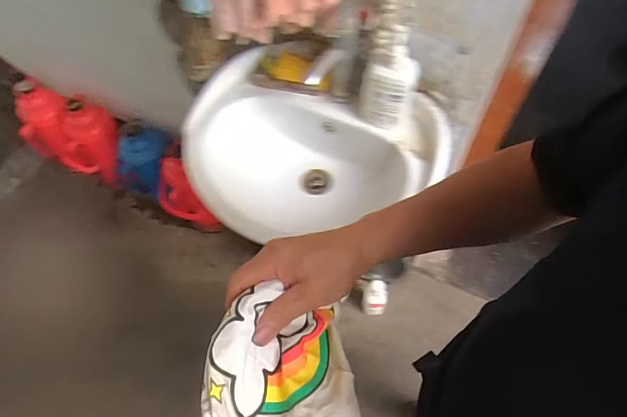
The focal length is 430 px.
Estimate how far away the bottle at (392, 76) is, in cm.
78.5
